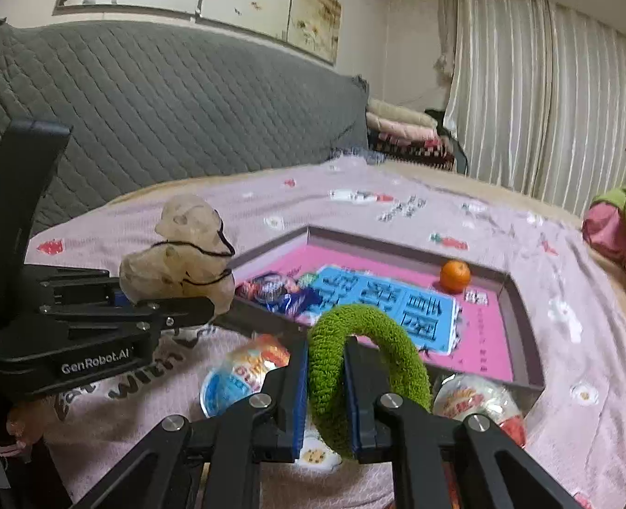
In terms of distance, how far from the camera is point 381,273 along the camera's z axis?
0.356 m

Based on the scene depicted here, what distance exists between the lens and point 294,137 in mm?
1216

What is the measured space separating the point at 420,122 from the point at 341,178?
1.286m

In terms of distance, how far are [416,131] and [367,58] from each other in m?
0.994

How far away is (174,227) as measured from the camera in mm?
143

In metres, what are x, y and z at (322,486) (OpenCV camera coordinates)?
(0.003, 0.127, 0.119)

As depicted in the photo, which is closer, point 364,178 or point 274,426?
point 274,426

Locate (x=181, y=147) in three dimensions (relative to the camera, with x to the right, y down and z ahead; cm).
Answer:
(-40.3, -33.2, 76.6)

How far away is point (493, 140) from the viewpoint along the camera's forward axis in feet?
7.014

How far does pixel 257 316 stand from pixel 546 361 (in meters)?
0.275

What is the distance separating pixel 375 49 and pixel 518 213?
233.0 cm

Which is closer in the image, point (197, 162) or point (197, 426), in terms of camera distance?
point (197, 426)

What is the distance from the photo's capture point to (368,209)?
61.4 centimetres

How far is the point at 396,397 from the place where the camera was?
7.7 centimetres

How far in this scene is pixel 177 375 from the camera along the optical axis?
18.6 centimetres

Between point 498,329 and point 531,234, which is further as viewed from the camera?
point 531,234

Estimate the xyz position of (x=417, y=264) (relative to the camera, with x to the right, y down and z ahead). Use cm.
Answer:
(14.1, 1.2, 36.6)

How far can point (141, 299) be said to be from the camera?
13.8 centimetres

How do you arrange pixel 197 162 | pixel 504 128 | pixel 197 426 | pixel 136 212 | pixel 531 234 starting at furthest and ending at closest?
pixel 504 128 > pixel 197 162 > pixel 531 234 > pixel 136 212 > pixel 197 426

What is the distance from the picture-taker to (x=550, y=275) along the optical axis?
1.229 feet

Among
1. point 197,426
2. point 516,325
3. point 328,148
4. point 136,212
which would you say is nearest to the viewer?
point 197,426

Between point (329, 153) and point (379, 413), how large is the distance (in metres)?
1.539

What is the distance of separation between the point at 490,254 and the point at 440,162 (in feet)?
5.259
